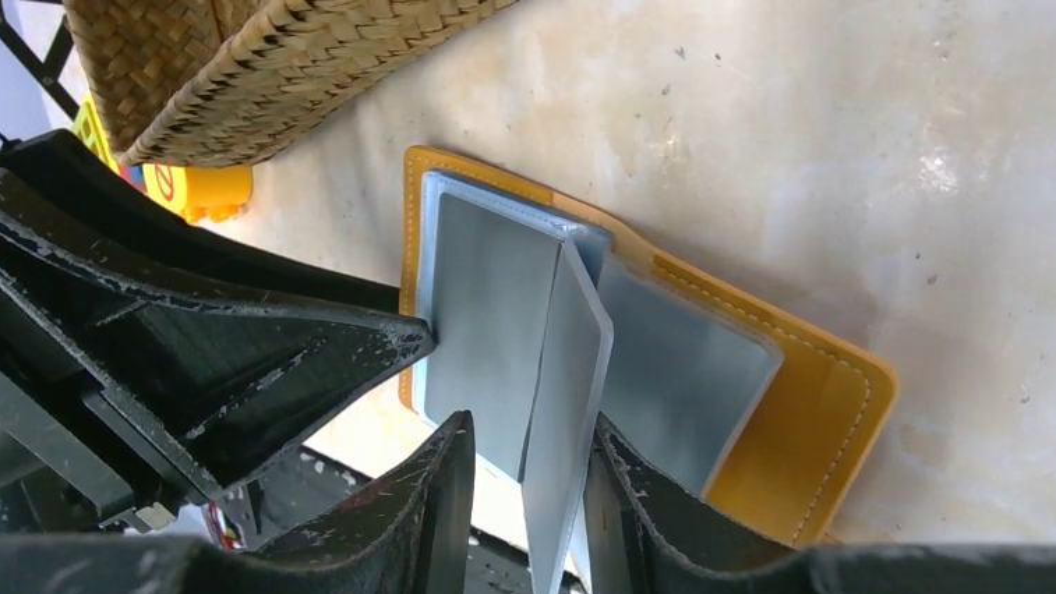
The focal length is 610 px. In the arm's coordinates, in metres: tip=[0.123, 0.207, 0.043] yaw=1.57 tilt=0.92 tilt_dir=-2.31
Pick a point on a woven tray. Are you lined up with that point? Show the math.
Woven tray: pixel (221, 75)
Spot straight below the gripper: (552, 411)
Error right in the picture ~ -0.085 m
Error up in the picture ~ 0.083 m
Picture right, in the arm's axes = (cos(yaw), sin(yaw)) = (cos(1.57), sin(1.57)) = (0.001, 1.000)
Picture up, in the arm's axes = (-sin(yaw), cos(yaw)) = (-1.000, 0.001)
Move = error right * picture right + error up * picture up = -0.085 * (0.001, 1.000) + 0.083 * (-1.000, 0.001) = (-0.083, -0.085) m
New position = tip + move = (0.123, 0.207) + (-0.083, -0.085) = (0.040, 0.122) m
Length of the move = sqrt((-0.083)**2 + (-0.085)**2) = 0.119 m
Lined up (within 0.02 m)? 0.119 >= 0.02, so no
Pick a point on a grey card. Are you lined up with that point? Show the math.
Grey card: pixel (579, 331)
Spot straight below the gripper: (552, 411)
Error right in the picture ~ 0.012 m
Error up in the picture ~ 0.025 m
Picture right, in the arm's axes = (cos(yaw), sin(yaw)) = (cos(1.57), sin(1.57)) = (0.001, 1.000)
Picture up, in the arm's axes = (-sin(yaw), cos(yaw)) = (-1.000, 0.001)
Move = error right * picture right + error up * picture up = 0.012 * (0.001, 1.000) + 0.025 * (-1.000, 0.001) = (-0.025, 0.012) m
New position = tip + move = (0.123, 0.207) + (-0.025, 0.012) = (0.098, 0.219) m
Length of the move = sqrt((-0.025)**2 + 0.012**2) = 0.028 m
Lined up (within 0.02 m)? 0.028 >= 0.02, so no
